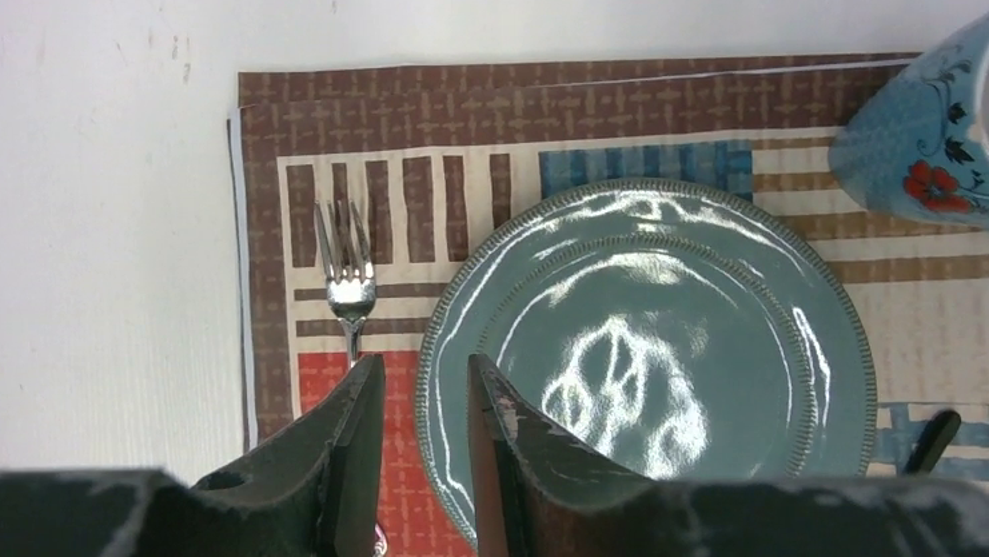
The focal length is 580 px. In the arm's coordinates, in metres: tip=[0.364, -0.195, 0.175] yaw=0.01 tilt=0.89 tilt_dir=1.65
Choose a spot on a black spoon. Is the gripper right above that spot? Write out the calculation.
Black spoon: at (940, 432)
Spot straight below the gripper: (451, 333)
Offset right in the picture ≈ 0.242 m
Offset up in the picture ≈ -0.051 m
Picture right, in the arm's axes = (cos(yaw), sin(yaw)) = (cos(0.01), sin(0.01)) = (1.000, 0.010)
Picture up, in the arm's axes = (-sin(yaw), cos(yaw)) = (-0.010, 1.000)
Move = offset right × picture right + offset up × picture up = 0.242 × (1.000, 0.010) + (-0.051) × (-0.010, 1.000) = (0.243, -0.049) m
Goal = tip + move = (0.364, -0.195) + (0.243, -0.049) = (0.607, -0.244) m
Distance to move = √(0.243² + (-0.049)²) = 0.248 m
Lined up (within 0.02 m)? 0.248 ≥ 0.02, so no
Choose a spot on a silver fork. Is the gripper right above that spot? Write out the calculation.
Silver fork: at (346, 258)
Spot straight below the gripper: (451, 333)
Offset right in the picture ≈ -0.057 m
Offset up in the picture ≈ 0.040 m
Picture right, in the arm's axes = (cos(yaw), sin(yaw)) = (cos(0.01), sin(0.01)) = (1.000, 0.010)
Picture up, in the arm's axes = (-sin(yaw), cos(yaw)) = (-0.010, 1.000)
Move = offset right × picture right + offset up × picture up = -0.057 × (1.000, 0.010) + 0.040 × (-0.010, 1.000) = (-0.057, 0.039) m
Goal = tip + move = (0.364, -0.195) + (-0.057, 0.039) = (0.307, -0.156) m
Distance to move = √((-0.057)² + 0.039²) = 0.069 m
Lined up (within 0.02 m)? 0.069 ≥ 0.02, so no
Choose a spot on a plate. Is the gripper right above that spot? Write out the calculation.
Plate: at (657, 311)
Spot straight below the gripper: (451, 333)
Offset right in the picture ≈ 0.104 m
Offset up in the picture ≈ 0.009 m
Picture right, in the arm's axes = (cos(yaw), sin(yaw)) = (cos(0.01), sin(0.01)) = (1.000, 0.010)
Picture up, in the arm's axes = (-sin(yaw), cos(yaw)) = (-0.010, 1.000)
Move = offset right × picture right + offset up × picture up = 0.104 × (1.000, 0.010) + 0.009 × (-0.010, 1.000) = (0.104, 0.010) m
Goal = tip + move = (0.364, -0.195) + (0.104, 0.010) = (0.468, -0.185) m
Distance to move = √(0.104² + 0.010²) = 0.104 m
Lined up (within 0.02 m)? 0.104 ≥ 0.02, so no
